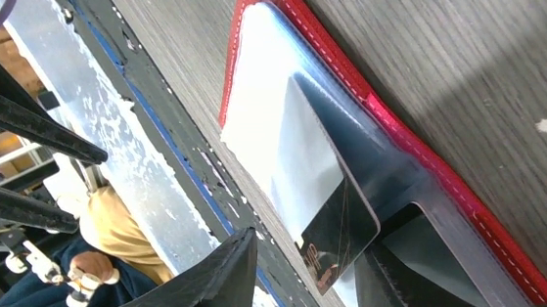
Operator: Do we move right or left to line up with the dark card near (341, 228)? Answer in a sentence.
Robot: It's right for the dark card near (341, 228).
Operator: tcp to the open card holder near (343, 81) along the approach axis, how far
Tell me briefly.
Robot: 1.9 centimeters ahead.
Operator: what's the side-to-side gap from the fingers to the open card holder near (343, 81)
Answer in a sentence.
Robot: I'd say 1.2 centimeters right.
